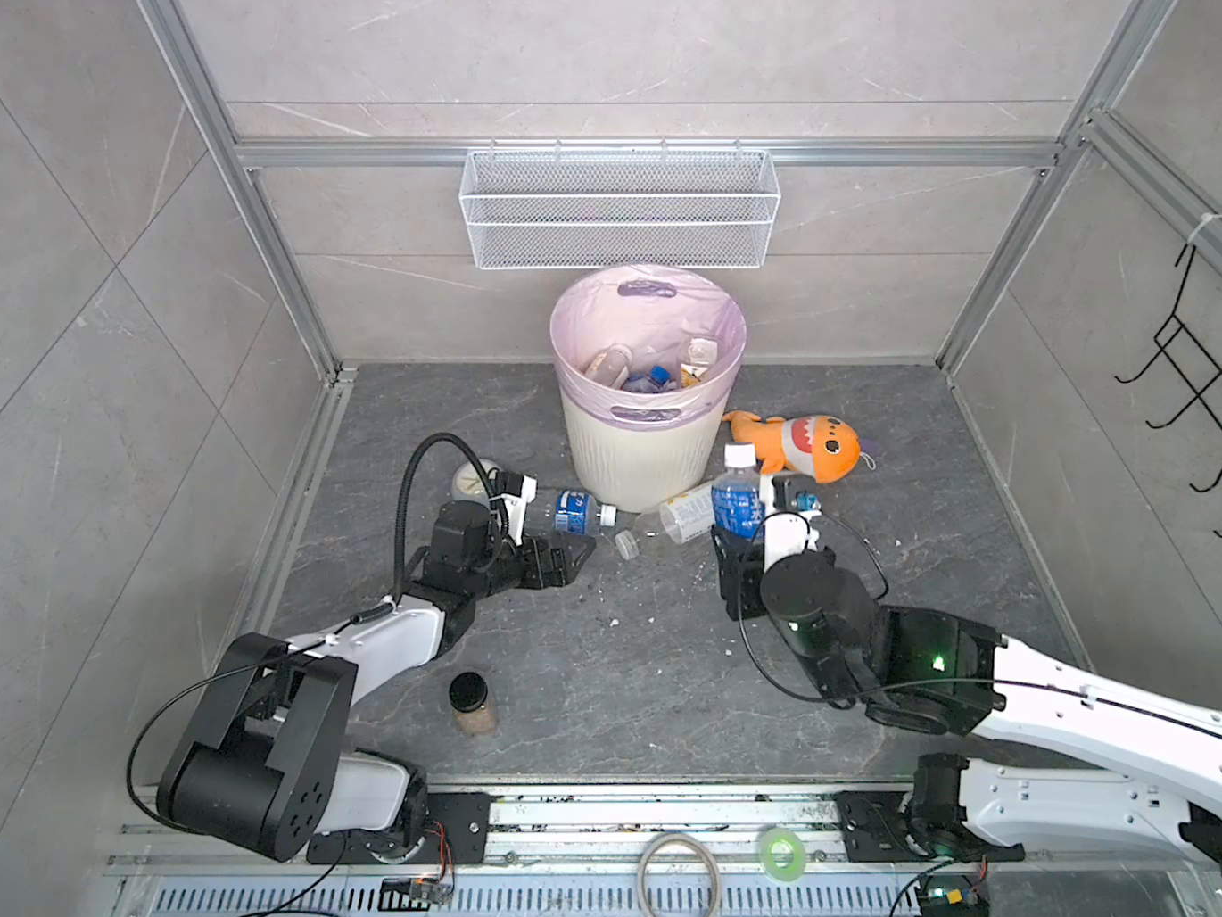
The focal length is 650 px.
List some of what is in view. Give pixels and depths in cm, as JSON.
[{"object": "grey cable ring", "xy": [676, 837], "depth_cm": 73.1}, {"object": "brown jar black lid", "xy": [467, 691], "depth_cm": 76.6}, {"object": "green tape roll", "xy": [792, 871], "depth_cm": 72.1}]
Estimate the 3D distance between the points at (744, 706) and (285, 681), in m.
0.579
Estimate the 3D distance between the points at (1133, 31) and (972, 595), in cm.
75.7
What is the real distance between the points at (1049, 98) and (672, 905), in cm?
112.3
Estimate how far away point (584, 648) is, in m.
0.890
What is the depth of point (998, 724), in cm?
45.6
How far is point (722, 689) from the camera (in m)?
0.854
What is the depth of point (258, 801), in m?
0.421
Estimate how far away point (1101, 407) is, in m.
0.922
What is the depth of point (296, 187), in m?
0.986
